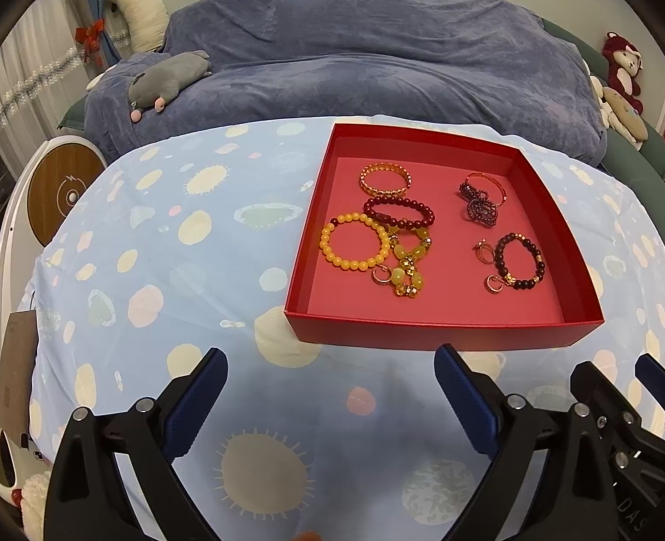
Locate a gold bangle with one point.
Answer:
(386, 180)

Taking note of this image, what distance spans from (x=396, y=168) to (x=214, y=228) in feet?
0.697

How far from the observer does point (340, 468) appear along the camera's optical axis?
13.5 cm

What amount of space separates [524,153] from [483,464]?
0.443 meters

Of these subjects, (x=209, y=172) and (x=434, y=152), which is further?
(x=209, y=172)

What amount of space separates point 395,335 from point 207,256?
186 millimetres

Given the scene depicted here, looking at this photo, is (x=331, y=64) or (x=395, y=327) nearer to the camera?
(x=395, y=327)

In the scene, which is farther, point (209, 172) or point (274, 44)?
point (274, 44)

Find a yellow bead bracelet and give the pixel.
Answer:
(354, 247)

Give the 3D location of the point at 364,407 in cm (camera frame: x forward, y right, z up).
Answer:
(15.9, 2.1, -9.0)

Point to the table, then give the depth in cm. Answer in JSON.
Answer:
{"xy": [155, 258], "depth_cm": 24.0}

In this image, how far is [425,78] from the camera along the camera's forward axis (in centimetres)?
66.0

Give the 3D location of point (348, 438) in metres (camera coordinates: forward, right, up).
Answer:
(0.147, 0.011, -0.108)

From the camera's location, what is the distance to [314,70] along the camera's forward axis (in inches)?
28.55

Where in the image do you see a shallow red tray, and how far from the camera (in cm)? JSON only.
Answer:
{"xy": [450, 334], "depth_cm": 14.5}

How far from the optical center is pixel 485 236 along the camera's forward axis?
0.233 m

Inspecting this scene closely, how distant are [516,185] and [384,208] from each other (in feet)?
0.613

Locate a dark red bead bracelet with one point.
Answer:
(400, 213)

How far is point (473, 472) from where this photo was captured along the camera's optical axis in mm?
122

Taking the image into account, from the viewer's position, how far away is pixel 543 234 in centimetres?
21.5

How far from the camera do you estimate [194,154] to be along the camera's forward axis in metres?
0.363

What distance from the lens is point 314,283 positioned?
0.696ft
